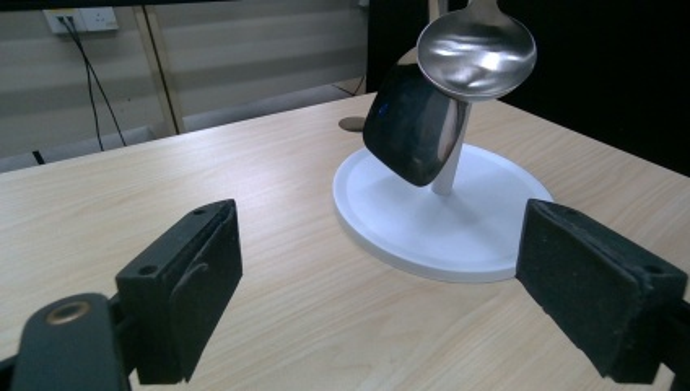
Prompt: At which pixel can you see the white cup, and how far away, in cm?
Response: white cup not visible

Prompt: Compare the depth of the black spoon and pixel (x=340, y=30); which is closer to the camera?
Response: the black spoon

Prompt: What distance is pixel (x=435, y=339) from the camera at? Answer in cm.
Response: 22.8 cm

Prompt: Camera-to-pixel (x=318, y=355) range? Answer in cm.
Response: 21.6 cm

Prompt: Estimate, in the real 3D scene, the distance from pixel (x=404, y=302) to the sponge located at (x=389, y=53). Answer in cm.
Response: can't see any sponge

